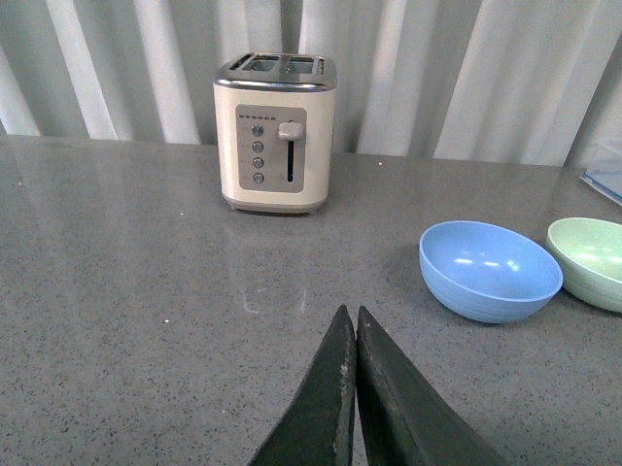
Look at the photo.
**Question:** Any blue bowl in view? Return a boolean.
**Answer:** True

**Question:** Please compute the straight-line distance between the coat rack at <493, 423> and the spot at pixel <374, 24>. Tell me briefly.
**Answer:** This photo doesn't show any coat rack.

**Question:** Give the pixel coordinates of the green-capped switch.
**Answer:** I can't tell, because I don't see any green-capped switch.

